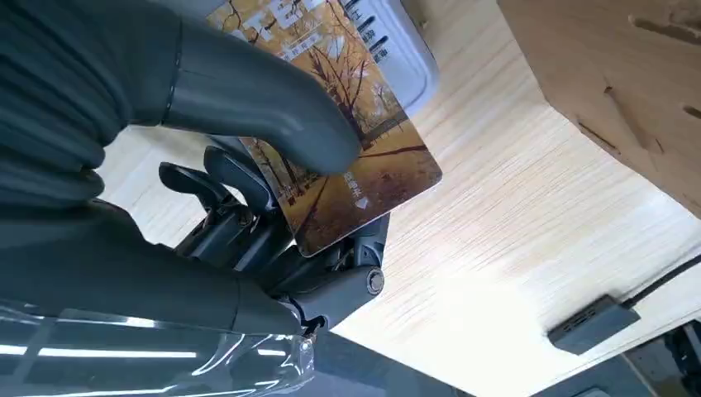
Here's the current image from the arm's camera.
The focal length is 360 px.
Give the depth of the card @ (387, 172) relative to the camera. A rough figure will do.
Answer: roughly 0.11m
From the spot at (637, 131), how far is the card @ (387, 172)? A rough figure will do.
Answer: roughly 0.08m
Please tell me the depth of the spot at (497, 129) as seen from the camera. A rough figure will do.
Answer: roughly 0.18m
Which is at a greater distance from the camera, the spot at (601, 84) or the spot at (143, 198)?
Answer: the spot at (143, 198)
